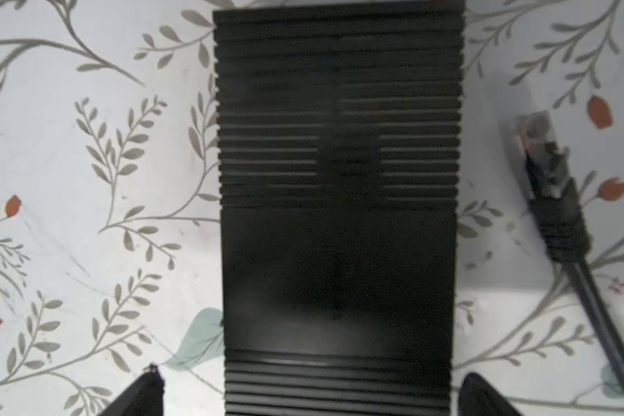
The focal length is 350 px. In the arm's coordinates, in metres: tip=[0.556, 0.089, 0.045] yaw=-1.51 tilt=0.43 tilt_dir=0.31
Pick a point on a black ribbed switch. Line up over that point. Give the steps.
Black ribbed switch: pixel (337, 211)
Spot straight below the gripper: (310, 373)
Gap right in the picture ≈ 0.008 m
Gap up in the picture ≈ 0.046 m
Picture right, in the arm's axes = (cos(yaw), sin(yaw)) = (cos(-1.51), sin(-1.51)) = (0.061, -0.998)
Picture up, in the arm's axes = (-sin(yaw), cos(yaw)) = (0.998, 0.061)
Move = gap right × picture right + gap up × picture up = 0.008 × (0.061, -0.998) + 0.046 × (0.998, 0.061) = (0.046, -0.005) m
New position = tip + move = (0.556, 0.089) + (0.046, -0.005) = (0.602, 0.084) m
Distance to move = √(0.046² + (-0.005)²) = 0.046 m
Lined up before the move (within 0.02 m)? 0.046 ≥ 0.02, so no
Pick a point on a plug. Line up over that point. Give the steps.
Plug: pixel (539, 146)
Spot straight below the gripper: (310, 373)
Gap right in the picture ≈ 0.065 m
Gap up in the picture ≈ 0.062 m
Picture right, in the arm's axes = (cos(yaw), sin(yaw)) = (cos(-1.51), sin(-1.51)) = (0.061, -0.998)
Picture up, in the arm's axes = (-sin(yaw), cos(yaw)) = (0.998, 0.061)
Move = gap right × picture right + gap up × picture up = 0.065 × (0.061, -0.998) + 0.062 × (0.998, 0.061) = (0.066, -0.061) m
New position = tip + move = (0.556, 0.089) + (0.066, -0.061) = (0.622, 0.028) m
Distance to move = √(0.066² + (-0.061)²) = 0.090 m
Lined up before the move (within 0.02 m)? 0.090 ≥ 0.02, so no
